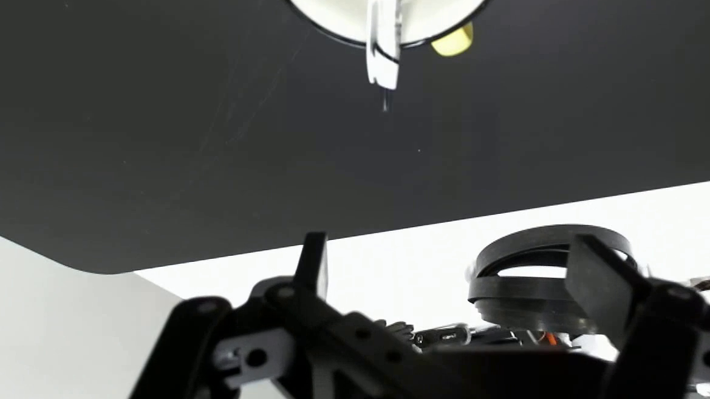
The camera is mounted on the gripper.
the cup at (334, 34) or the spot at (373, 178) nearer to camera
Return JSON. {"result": "cup at (334, 34)"}
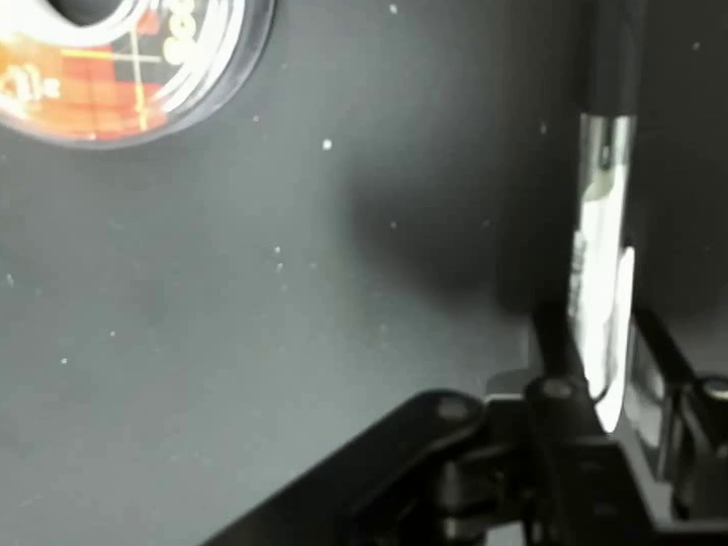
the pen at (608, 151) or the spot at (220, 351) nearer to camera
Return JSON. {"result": "pen at (608, 151)"}
